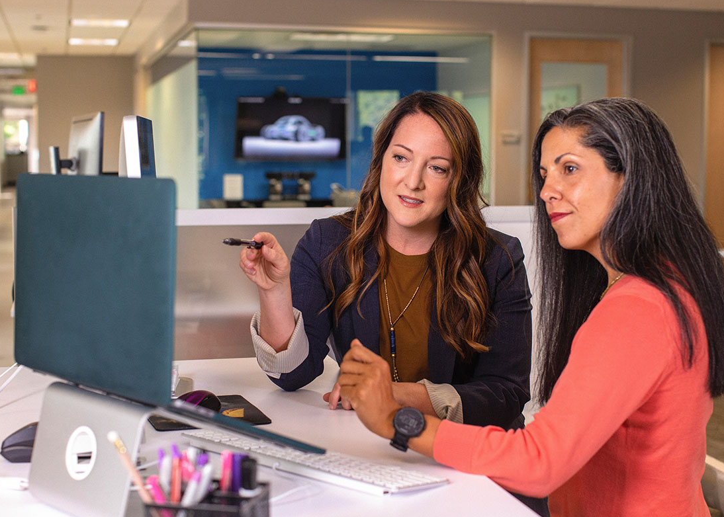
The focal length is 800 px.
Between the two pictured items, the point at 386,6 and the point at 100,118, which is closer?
the point at 100,118

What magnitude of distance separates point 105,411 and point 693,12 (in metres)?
8.27

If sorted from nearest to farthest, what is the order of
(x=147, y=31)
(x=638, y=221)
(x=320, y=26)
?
(x=638, y=221) < (x=320, y=26) < (x=147, y=31)

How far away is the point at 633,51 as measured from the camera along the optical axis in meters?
7.90

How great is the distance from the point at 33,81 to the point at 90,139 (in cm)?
1679

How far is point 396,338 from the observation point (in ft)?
6.21

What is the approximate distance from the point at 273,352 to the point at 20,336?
23.0 inches

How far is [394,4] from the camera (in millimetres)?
7459

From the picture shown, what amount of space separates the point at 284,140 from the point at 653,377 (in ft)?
22.8

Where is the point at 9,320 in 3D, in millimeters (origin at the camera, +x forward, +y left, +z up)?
(6788, 2984, -524)

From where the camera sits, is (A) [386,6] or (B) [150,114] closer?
(A) [386,6]

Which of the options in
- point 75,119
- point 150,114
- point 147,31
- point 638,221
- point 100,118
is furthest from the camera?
point 150,114

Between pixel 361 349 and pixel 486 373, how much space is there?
23.7 inches

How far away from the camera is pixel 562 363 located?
1540 millimetres

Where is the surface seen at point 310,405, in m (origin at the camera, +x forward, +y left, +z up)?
(1.68, 0.11, -0.31)

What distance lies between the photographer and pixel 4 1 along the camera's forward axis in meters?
8.14

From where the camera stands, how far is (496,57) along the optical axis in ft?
25.1

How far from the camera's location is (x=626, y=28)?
7.86m

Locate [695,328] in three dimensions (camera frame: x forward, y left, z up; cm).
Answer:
(118, -49, -10)

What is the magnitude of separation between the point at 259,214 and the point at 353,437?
1.55 m

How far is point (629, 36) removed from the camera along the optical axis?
7.86 meters

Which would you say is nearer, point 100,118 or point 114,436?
point 114,436

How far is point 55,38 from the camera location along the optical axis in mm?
11192
